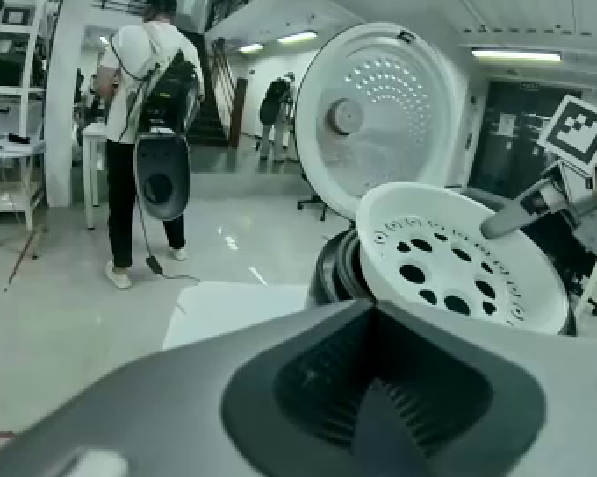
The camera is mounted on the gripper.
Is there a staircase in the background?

Yes, there is.

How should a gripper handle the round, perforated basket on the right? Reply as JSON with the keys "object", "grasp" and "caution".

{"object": "round perforated basket", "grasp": "hold it firmly by the rim", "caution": "lift it slowly and keep it clear of the open lid"}

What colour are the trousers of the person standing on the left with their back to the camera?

Black

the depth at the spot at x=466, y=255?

10.5 inches

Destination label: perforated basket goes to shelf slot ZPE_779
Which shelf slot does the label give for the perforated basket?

The label gives shelf slot ZPE_779 for the perforated basket.

